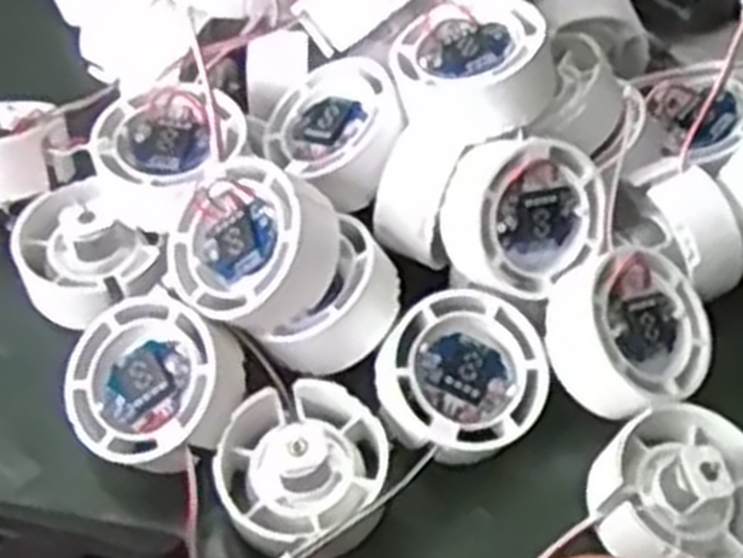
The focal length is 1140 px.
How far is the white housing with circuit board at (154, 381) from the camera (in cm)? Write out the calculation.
Endpoints: (193, 310), (103, 460)
Real size: about 5.8 cm
Size in pixels = sqrt((193 - 103)^2 + (460 - 310)^2) = 175 px
Depth = focal length * real size / size in pixels = 1140 * 5.8 / 175 = 37.8 cm
